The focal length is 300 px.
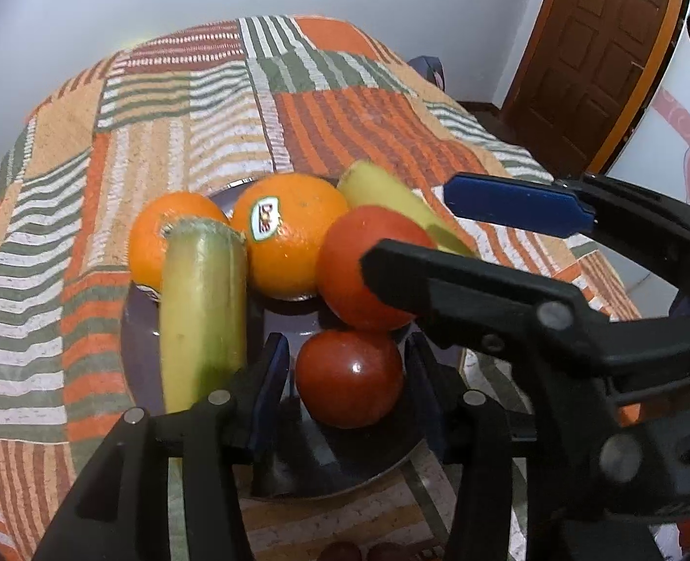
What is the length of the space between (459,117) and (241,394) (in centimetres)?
43.4

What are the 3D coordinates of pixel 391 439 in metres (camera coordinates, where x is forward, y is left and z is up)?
(0.126, -0.022, -0.075)

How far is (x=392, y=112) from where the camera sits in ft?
0.985

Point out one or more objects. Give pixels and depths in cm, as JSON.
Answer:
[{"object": "dark round plate", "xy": [139, 339], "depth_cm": 13.5}]

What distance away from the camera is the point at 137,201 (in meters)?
0.208

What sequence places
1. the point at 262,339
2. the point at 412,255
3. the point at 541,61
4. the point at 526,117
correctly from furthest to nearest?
the point at 526,117, the point at 541,61, the point at 262,339, the point at 412,255

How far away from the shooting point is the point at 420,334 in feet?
0.381

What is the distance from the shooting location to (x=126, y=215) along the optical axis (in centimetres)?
19.7

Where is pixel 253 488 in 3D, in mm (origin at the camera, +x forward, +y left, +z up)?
(107, 41, -94)

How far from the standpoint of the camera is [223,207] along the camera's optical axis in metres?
0.174

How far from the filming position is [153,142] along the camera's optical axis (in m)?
0.237

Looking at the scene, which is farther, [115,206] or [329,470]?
[115,206]

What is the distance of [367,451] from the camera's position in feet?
0.407

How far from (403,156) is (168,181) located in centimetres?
21.0

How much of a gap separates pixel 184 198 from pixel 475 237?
0.627 feet

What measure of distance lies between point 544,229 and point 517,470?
12.6cm

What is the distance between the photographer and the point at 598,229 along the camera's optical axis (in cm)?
8.1

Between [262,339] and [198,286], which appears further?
[262,339]
